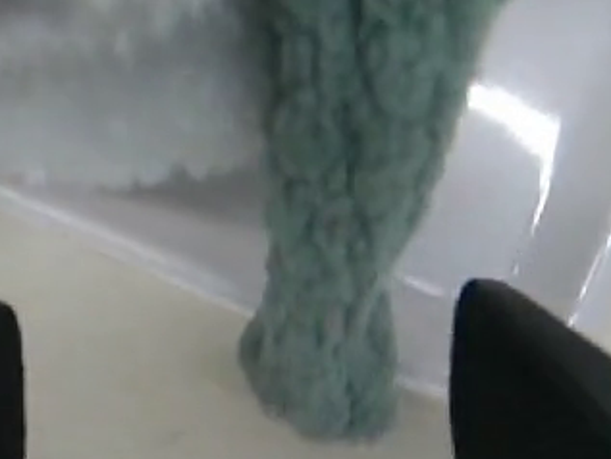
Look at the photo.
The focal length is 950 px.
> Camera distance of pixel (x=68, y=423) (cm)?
22.2 centimetres
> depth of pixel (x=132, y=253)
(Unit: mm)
217 millimetres
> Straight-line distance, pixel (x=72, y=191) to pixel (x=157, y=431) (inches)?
2.3 inches
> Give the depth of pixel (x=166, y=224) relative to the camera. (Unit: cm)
21.6 centimetres
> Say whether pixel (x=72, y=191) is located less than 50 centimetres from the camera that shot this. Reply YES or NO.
YES
